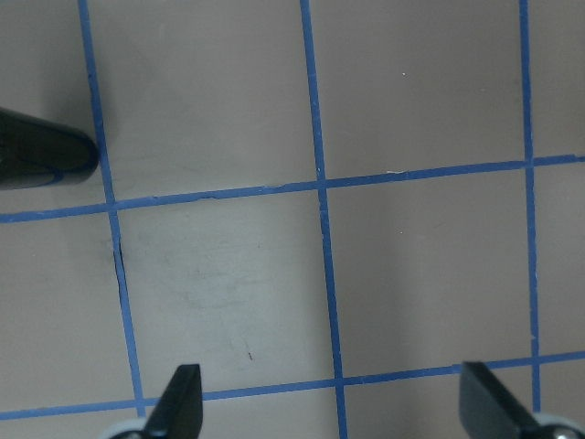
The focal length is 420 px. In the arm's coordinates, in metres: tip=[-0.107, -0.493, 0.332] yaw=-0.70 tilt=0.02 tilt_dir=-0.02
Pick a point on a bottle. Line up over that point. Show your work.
Bottle: at (43, 153)
Where the gripper would land: (302, 243)
Offset right in the picture ≈ -0.233 m
Offset up in the picture ≈ 0.100 m
Picture right, in the arm's axes = (cos(yaw), sin(yaw)) = (cos(-0.70), sin(-0.70)) = (0.765, -0.644)
Picture up, in the arm's axes = (-sin(yaw), cos(yaw)) = (0.644, 0.765)
Move = offset right · picture right + offset up · picture up = -0.233 · (0.765, -0.644) + 0.100 · (0.644, 0.765) = (-0.114, 0.227) m
New position = tip + move = (-0.107, -0.493) + (-0.114, 0.227) = (-0.221, -0.266) m
Length of the move = √((-0.114)² + 0.227²) = 0.254 m
Lined up before moving (within 0.02 m)? 0.254 ≥ 0.02, so no
